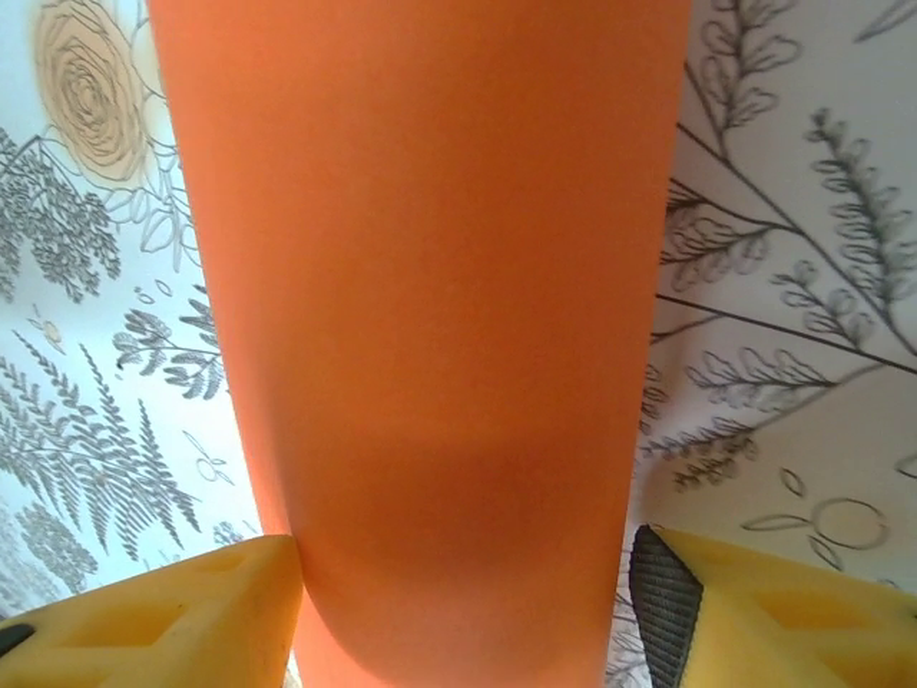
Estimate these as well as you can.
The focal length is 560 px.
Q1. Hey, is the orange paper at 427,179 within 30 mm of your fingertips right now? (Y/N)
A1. N

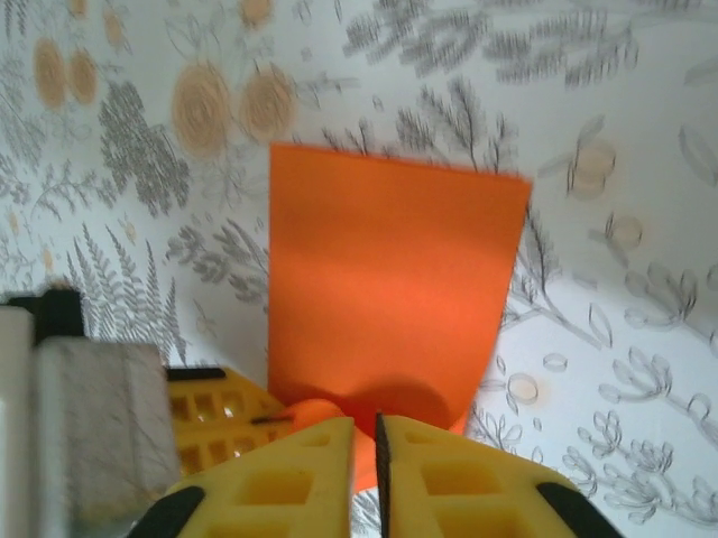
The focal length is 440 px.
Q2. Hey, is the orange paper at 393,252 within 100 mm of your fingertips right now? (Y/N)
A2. Y

